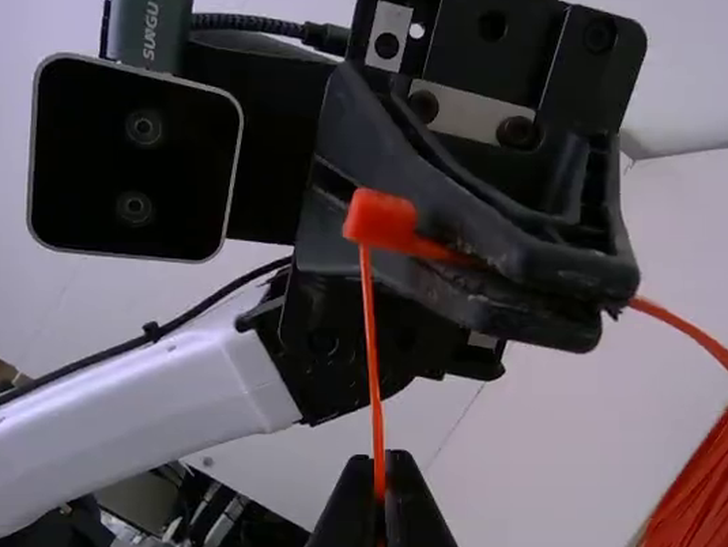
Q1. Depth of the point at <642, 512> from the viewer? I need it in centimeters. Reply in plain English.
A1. The distance between the camera and the point at <642, 512> comes out to 43.5 centimeters.

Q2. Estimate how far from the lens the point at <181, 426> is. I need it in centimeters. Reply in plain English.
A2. The point at <181, 426> is at a depth of 23.7 centimeters.

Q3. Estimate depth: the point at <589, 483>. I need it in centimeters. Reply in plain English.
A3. From where the picture was taken, the point at <589, 483> is about 50.7 centimeters away.

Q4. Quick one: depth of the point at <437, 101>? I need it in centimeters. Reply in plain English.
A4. From the lens, the point at <437, 101> is about 11.4 centimeters away.

